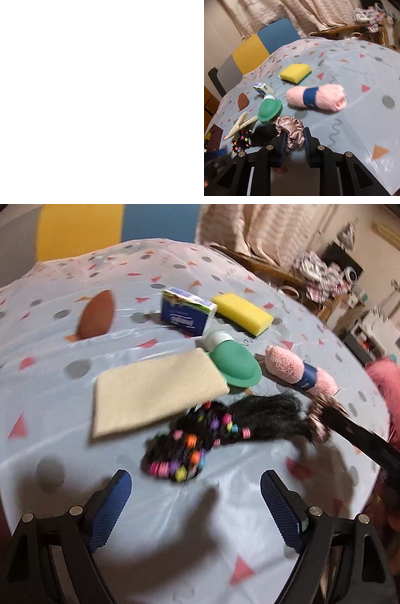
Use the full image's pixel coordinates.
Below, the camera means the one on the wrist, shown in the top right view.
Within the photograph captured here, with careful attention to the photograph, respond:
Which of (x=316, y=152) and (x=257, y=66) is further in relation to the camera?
(x=257, y=66)

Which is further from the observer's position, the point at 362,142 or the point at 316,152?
the point at 362,142

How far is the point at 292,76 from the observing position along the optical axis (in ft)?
0.877

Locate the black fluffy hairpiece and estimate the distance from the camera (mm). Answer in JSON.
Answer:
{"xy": [265, 135], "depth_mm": 152}

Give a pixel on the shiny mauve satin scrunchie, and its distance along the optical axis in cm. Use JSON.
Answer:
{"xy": [291, 130], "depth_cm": 9.9}

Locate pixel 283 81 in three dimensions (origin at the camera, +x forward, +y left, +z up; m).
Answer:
(0.332, 0.068, 0.063)

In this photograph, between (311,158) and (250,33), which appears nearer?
(311,158)

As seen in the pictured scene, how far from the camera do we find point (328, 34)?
680mm

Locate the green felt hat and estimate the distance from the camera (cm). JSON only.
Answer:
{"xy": [269, 110], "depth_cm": 20.5}

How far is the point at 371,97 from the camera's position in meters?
0.143

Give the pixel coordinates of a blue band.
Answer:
[310, 97]

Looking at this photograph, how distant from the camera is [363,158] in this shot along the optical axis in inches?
3.30

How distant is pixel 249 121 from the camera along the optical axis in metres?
0.199

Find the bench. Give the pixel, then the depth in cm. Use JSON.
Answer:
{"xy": [262, 42], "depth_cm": 78.6}

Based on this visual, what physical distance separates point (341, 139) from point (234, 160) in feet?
0.440

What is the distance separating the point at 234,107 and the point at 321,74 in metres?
0.443

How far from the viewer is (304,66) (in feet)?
0.906

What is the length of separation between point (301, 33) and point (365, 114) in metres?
1.202

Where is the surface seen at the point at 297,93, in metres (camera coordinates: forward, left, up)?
(0.185, 0.009, 0.009)

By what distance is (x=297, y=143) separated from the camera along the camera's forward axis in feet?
0.319

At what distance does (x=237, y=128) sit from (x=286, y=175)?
14.3 centimetres

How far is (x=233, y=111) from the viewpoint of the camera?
1.170ft
